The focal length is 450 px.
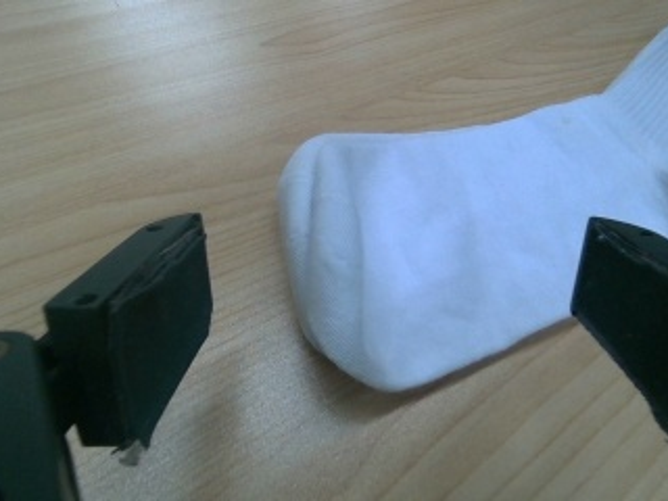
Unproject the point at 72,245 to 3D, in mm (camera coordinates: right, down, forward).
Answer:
(-81, -2, 145)

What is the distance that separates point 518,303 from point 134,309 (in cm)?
11.1

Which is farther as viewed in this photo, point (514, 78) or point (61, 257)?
point (514, 78)

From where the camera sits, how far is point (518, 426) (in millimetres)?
127

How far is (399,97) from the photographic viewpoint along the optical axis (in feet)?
0.638

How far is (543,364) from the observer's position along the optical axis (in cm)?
13.7

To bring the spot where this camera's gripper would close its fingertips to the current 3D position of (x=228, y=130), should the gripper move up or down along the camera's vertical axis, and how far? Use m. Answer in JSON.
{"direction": "up", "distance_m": 0.041}

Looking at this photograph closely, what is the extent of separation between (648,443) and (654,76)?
16.9 centimetres

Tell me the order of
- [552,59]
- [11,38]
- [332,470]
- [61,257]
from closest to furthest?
[332,470]
[61,257]
[11,38]
[552,59]

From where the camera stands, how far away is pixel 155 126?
173 millimetres

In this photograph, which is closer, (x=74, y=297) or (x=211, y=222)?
(x=74, y=297)

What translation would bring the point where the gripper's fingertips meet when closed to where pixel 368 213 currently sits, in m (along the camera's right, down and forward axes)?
(0.000, -0.008, 0.047)

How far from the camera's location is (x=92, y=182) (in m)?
0.158

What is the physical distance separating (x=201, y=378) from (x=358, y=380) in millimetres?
43

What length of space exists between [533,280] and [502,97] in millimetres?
100

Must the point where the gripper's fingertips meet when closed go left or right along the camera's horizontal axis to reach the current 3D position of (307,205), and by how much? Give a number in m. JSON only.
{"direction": "left", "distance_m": 0.019}

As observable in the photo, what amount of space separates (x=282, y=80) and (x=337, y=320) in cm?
11.8

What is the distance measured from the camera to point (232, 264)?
14.6 cm

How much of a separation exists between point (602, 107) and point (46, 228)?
0.214m

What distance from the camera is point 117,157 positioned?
0.164 m

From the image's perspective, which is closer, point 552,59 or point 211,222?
point 211,222

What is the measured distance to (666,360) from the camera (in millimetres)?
73

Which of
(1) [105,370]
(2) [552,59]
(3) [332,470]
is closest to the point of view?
(1) [105,370]

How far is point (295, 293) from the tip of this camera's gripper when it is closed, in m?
0.039

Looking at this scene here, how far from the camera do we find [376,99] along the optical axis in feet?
0.632

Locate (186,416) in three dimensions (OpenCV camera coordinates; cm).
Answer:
(-3.9, 4.4, 12.2)

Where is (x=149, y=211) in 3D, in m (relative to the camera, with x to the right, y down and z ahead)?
(-0.061, -0.013, 0.154)
